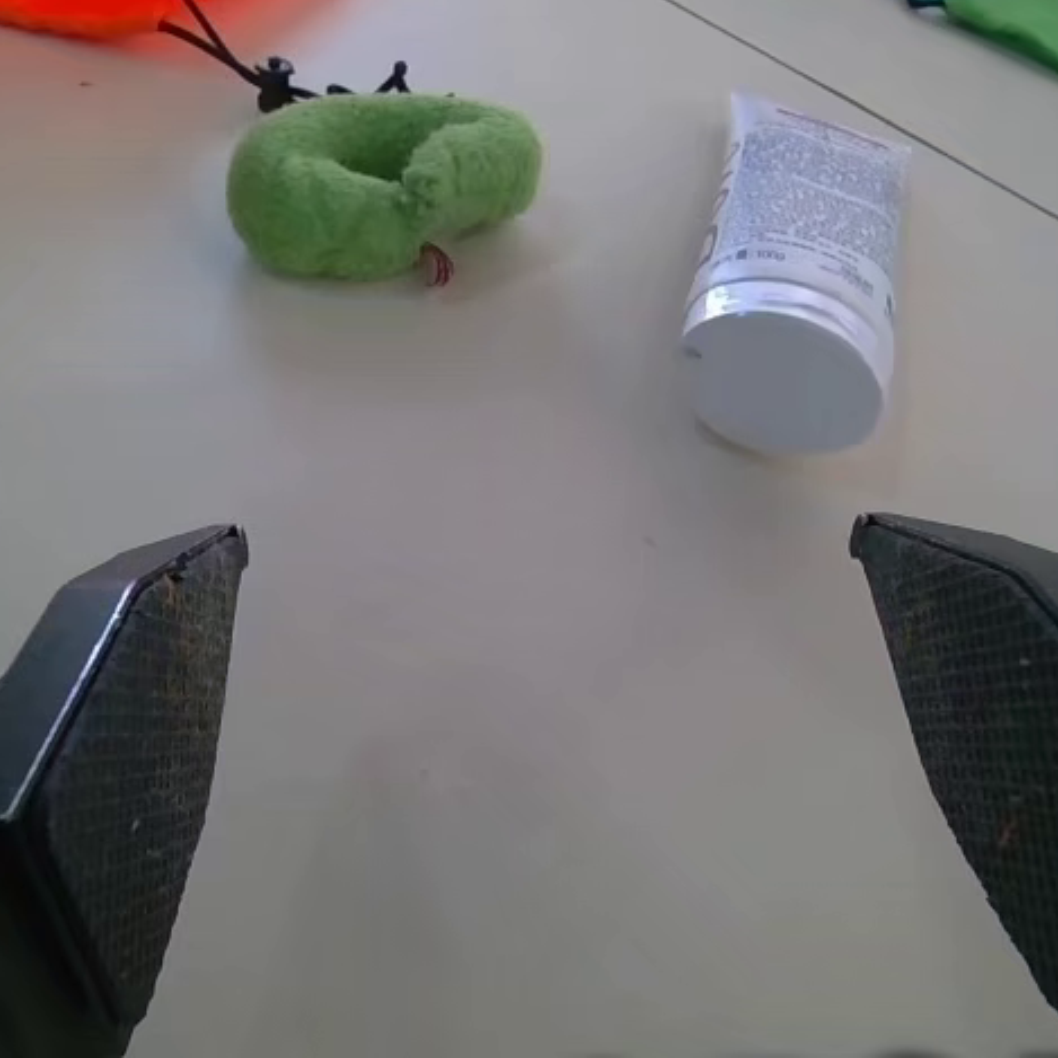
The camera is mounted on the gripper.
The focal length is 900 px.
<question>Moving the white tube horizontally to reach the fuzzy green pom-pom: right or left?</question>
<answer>left</answer>
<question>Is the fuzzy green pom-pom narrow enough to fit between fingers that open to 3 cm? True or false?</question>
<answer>false</answer>
